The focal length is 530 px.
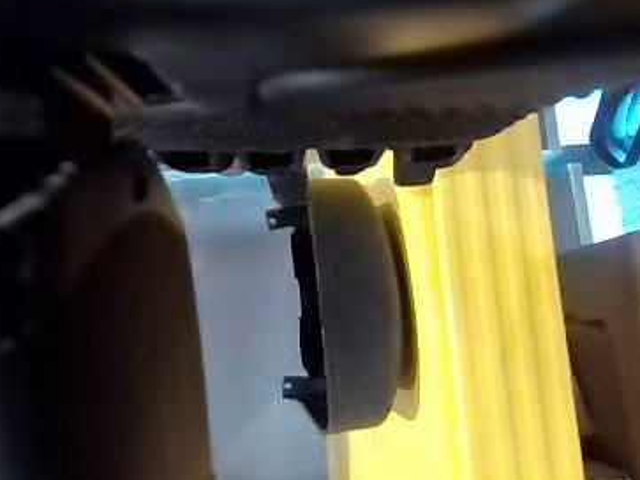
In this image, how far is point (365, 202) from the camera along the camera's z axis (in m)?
0.221

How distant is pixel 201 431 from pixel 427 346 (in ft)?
0.463

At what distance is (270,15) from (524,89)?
30 mm

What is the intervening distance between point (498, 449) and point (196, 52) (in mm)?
176

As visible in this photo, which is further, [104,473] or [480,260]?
[480,260]

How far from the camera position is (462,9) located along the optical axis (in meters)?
0.052

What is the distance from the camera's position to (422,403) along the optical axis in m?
0.201

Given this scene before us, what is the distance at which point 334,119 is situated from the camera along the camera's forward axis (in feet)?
0.228

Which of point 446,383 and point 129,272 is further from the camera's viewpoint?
point 446,383

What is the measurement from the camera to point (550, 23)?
0.182ft

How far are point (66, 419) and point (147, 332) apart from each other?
0.045 ft

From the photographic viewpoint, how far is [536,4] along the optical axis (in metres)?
0.053

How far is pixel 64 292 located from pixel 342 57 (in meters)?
0.035

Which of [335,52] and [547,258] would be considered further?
[547,258]

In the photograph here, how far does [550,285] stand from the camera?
19.6 cm

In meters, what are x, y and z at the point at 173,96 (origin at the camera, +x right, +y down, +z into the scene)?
(-0.017, -0.016, 0.062)

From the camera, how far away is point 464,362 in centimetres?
18.6

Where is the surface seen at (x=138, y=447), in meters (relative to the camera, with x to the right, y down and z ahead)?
(-0.018, 0.021, 0.050)

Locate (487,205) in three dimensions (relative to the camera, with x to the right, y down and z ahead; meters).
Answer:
(0.058, -0.011, 0.194)

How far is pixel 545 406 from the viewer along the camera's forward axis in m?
0.191
